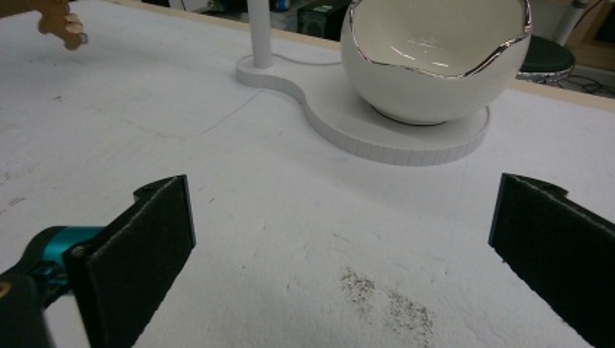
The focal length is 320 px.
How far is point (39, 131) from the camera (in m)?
0.264
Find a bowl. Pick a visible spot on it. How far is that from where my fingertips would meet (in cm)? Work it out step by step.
Where the fingertips would meet: at (332, 192), depth ≈ 11.2 cm
Bowl: at (435, 50), depth ≈ 26.7 cm
Ahead = object depth − fingertip depth = 26.7 − 11.2 = 15.5 cm
Right of the fingertips ≈ 10.1 cm
Down from the fingertips ≈ -11.2 cm
Total distance = √(ahead² + right² + down²) = √(15.5² + 10.1² + (-11.2)²) = 21.6 cm
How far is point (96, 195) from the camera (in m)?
0.212
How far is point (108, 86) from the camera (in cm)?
32.5
